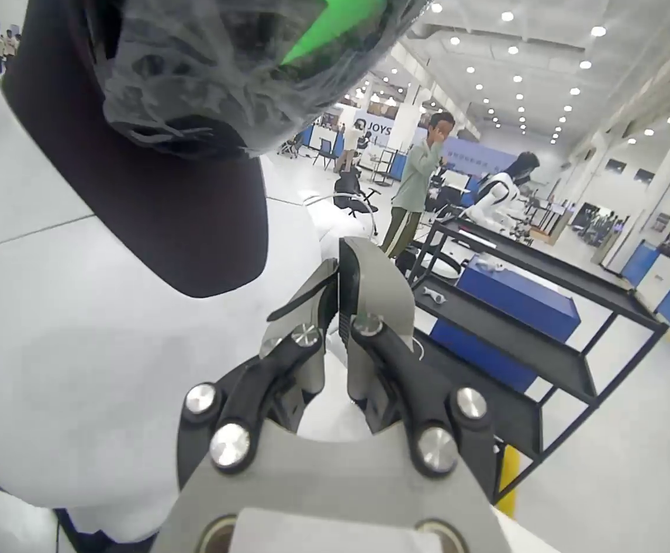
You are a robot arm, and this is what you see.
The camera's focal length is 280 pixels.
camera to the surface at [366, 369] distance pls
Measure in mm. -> 91
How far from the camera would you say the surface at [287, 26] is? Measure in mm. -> 85
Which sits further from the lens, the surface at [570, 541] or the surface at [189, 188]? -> surface at [570, 541]
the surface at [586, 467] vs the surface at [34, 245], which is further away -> surface at [586, 467]
